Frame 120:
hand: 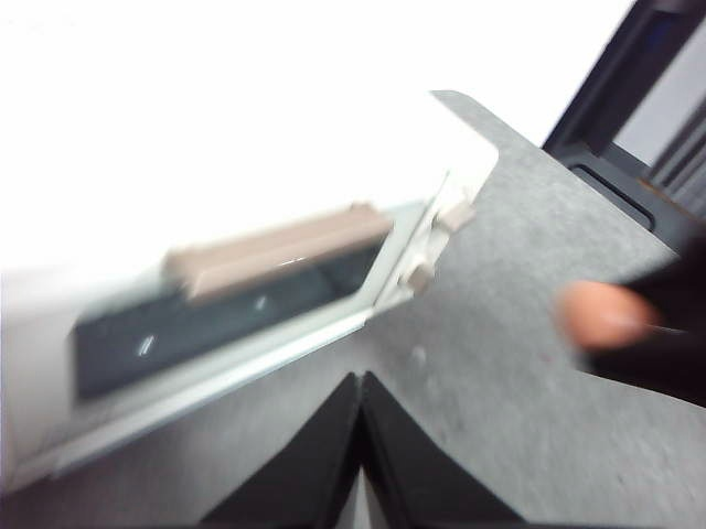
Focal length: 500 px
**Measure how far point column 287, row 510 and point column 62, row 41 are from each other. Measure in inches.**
13.6 in.

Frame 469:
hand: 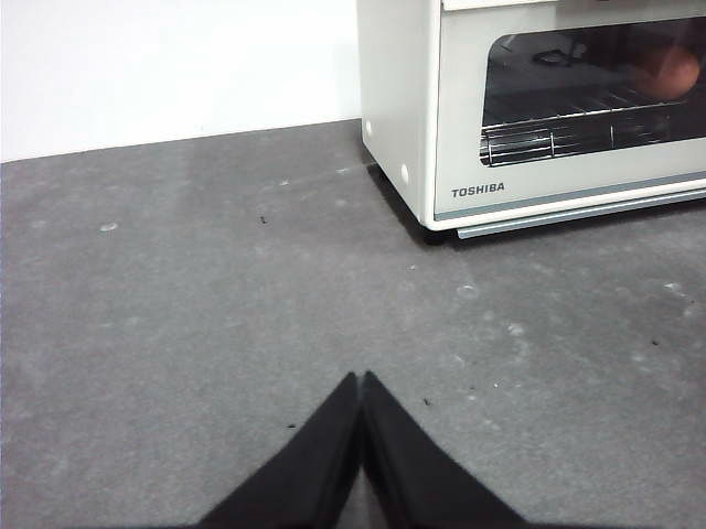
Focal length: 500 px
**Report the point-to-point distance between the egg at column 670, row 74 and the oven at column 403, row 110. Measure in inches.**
7.5 in.

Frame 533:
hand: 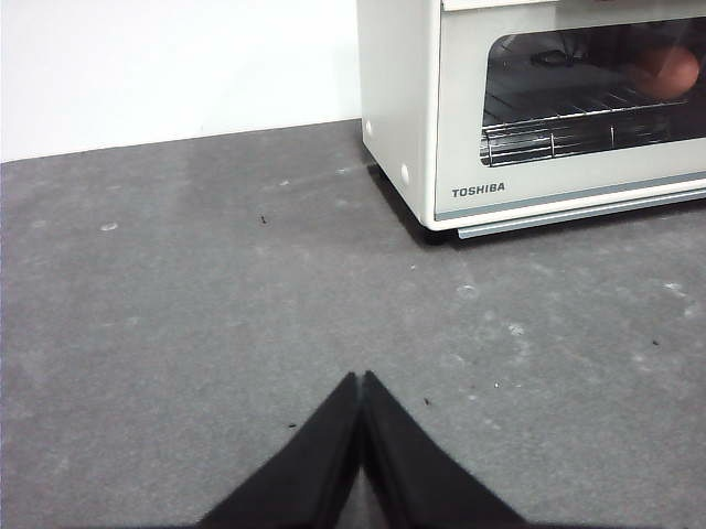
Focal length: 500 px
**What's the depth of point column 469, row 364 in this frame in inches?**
11.7 in.

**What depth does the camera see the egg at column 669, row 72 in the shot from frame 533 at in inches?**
14.1 in.

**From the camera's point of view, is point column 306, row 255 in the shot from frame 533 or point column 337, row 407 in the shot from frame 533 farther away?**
Point column 306, row 255 in the shot from frame 533.

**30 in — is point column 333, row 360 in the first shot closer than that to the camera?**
Yes.

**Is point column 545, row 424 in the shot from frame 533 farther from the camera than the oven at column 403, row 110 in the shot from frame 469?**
No.

